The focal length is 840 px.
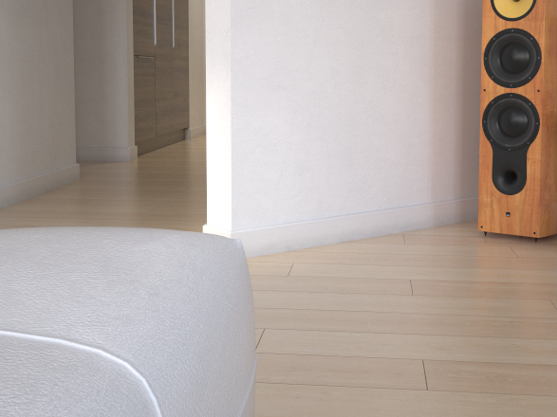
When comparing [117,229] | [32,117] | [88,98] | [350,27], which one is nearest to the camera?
[117,229]

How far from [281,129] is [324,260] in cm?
48

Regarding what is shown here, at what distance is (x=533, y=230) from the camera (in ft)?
10.2

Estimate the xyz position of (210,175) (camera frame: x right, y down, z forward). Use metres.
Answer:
(-0.24, -0.11, 2.91)

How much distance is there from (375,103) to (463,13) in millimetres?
618

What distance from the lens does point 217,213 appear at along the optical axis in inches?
114

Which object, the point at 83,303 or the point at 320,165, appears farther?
the point at 320,165

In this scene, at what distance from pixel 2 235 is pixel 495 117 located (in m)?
2.46

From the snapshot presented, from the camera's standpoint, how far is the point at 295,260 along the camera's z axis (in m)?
2.85

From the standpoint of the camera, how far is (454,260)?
2855 millimetres

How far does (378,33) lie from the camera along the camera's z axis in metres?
3.15

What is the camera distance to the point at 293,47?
2.91 metres

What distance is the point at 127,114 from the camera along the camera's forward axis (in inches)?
232

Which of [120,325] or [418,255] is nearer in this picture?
[120,325]

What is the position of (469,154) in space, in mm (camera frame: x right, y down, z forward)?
(807, -228, 3561)

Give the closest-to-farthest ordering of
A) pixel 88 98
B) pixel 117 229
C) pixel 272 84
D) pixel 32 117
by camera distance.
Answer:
pixel 117 229
pixel 272 84
pixel 32 117
pixel 88 98

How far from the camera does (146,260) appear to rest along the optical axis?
94cm

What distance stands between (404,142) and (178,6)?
448 cm

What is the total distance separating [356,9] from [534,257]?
1.09 metres

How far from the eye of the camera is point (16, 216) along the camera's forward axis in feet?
12.1

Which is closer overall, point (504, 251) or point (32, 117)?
point (504, 251)

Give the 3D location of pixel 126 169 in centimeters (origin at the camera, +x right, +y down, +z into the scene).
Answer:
(-99, -26, 547)

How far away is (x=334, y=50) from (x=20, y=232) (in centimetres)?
215
